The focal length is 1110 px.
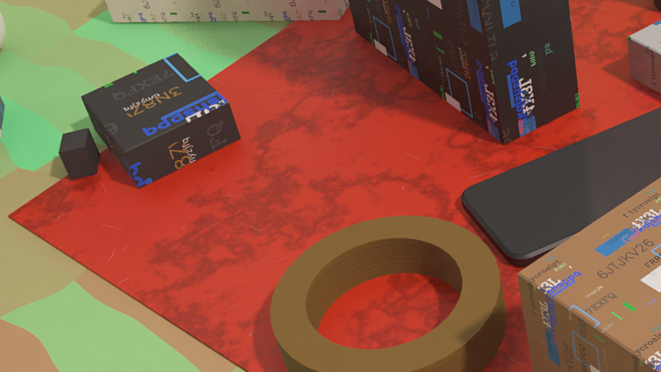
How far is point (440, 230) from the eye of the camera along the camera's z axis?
552 mm

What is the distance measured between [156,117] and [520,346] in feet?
0.95

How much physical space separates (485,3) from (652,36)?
0.12m

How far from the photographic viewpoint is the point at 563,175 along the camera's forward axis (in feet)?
1.94

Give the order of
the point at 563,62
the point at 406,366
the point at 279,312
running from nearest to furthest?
the point at 406,366
the point at 279,312
the point at 563,62

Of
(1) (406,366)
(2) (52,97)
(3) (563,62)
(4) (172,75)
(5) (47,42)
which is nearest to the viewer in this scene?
(1) (406,366)

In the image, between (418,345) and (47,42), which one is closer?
(418,345)

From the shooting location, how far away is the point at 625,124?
61.3cm

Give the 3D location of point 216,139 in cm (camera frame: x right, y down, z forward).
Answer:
(-7.2, -2.9, 69.5)

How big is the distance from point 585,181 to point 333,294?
5.75 inches

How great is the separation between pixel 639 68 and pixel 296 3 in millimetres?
265

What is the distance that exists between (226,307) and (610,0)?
344 mm

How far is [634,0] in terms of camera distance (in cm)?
73.1

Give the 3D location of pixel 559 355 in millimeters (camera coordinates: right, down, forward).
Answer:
(92, 68, 445)

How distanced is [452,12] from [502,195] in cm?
10.9

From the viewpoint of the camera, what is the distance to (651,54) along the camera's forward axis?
0.63 m

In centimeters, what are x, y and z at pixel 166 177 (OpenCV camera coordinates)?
(-10.2, -0.5, 68.9)

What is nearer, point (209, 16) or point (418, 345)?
point (418, 345)

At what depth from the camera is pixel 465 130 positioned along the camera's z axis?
65.7cm

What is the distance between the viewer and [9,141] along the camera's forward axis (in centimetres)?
77.3

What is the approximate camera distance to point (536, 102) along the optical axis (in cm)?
63.1

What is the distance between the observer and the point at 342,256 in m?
0.56

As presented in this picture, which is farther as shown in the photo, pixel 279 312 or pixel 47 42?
pixel 47 42
